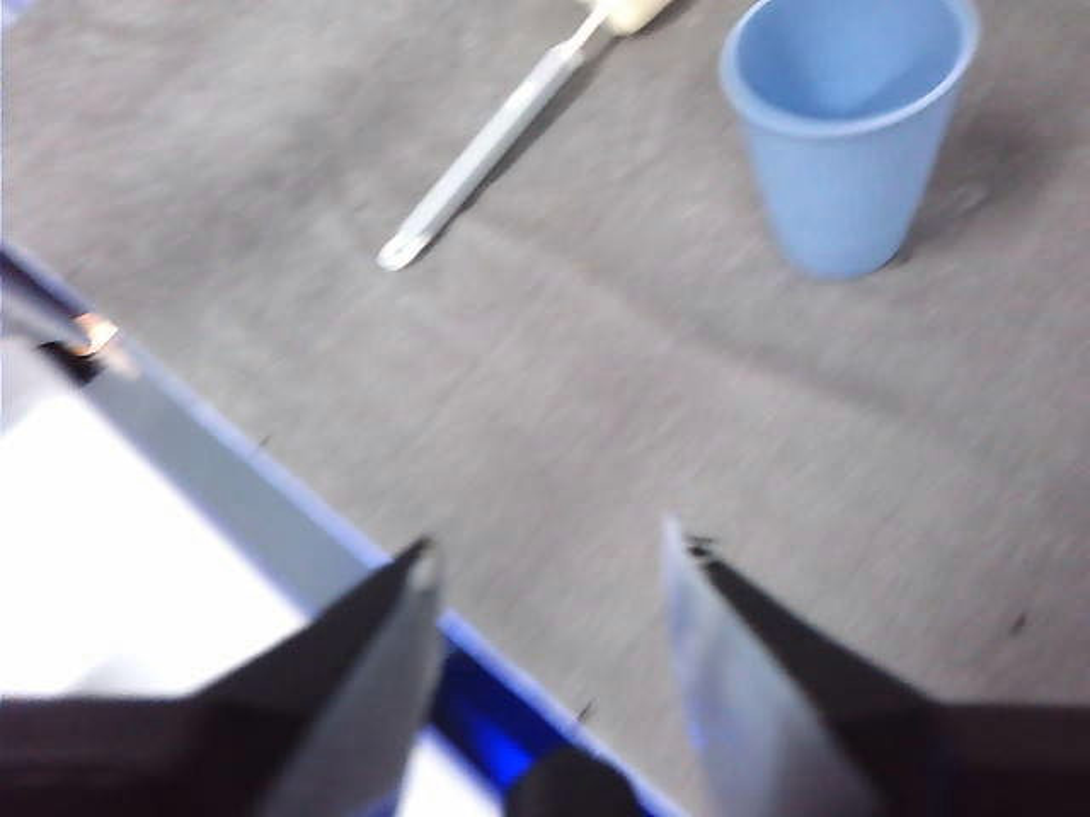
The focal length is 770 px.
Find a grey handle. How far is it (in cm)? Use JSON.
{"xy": [455, 186], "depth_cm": 42.6}
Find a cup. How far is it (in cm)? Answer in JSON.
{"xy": [842, 85], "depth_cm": 29.5}
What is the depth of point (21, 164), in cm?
57.1
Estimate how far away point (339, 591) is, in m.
0.357
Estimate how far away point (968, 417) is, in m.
0.308
